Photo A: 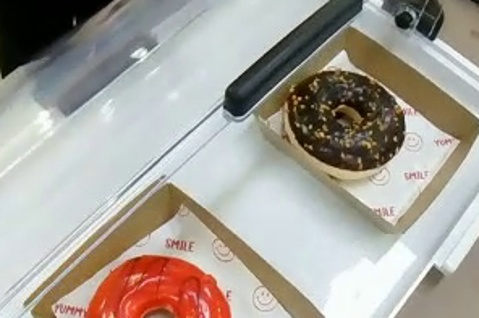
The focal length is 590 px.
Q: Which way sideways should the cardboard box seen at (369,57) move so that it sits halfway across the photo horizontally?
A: left
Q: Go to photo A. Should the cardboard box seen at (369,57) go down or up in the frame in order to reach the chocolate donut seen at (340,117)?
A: down
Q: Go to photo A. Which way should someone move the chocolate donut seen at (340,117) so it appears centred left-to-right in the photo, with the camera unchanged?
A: left
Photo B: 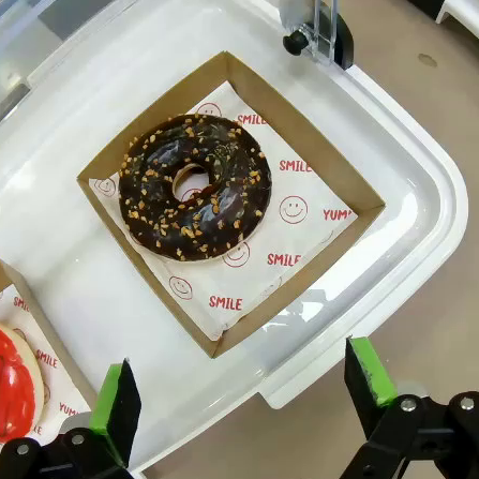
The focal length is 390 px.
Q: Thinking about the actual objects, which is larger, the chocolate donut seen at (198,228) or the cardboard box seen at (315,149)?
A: cardboard box
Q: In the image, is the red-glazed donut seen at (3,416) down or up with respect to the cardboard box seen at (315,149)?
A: down
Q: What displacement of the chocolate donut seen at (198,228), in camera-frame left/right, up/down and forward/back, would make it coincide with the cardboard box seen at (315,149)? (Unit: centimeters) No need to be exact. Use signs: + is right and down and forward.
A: [7, -5, 2]
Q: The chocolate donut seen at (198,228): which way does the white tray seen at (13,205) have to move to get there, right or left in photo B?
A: right
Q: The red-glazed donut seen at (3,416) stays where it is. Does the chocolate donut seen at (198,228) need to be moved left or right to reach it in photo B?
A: left
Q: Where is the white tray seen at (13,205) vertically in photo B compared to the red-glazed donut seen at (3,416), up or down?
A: up
